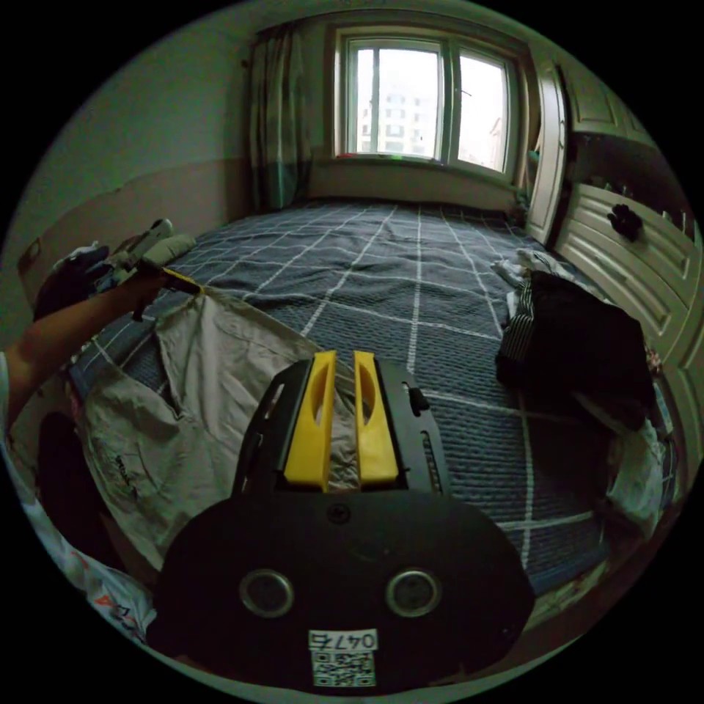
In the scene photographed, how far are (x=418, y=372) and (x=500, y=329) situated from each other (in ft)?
0.773

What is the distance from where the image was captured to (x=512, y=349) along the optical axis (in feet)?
0.856

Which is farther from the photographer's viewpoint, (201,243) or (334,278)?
(201,243)

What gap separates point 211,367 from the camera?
0.880 feet

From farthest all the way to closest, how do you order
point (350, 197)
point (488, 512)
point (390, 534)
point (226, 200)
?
point (350, 197) > point (226, 200) > point (488, 512) > point (390, 534)

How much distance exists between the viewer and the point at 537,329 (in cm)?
22.3

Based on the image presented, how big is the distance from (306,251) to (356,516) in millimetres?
707

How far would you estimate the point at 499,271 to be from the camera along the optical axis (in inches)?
21.60

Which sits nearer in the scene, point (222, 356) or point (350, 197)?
point (222, 356)

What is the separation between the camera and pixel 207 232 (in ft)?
3.587

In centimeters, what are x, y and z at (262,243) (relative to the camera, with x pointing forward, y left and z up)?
(71.0, 36.4, 45.0)

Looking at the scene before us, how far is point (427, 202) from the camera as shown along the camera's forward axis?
1339 millimetres

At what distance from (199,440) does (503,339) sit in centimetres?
44.1

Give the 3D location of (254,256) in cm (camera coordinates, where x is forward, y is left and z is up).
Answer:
(60.5, 33.4, 33.5)

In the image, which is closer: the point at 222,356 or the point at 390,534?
the point at 390,534

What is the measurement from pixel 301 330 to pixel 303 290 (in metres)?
0.137

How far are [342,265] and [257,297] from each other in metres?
0.246

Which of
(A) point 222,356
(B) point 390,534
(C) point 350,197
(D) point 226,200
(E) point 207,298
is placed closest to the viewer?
(B) point 390,534

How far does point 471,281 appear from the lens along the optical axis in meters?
0.505

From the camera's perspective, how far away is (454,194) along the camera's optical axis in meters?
1.242

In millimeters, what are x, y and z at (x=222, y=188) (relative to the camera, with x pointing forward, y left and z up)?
(1071, 1002, 1271)

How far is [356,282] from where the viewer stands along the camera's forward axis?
474mm

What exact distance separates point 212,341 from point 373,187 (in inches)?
69.39
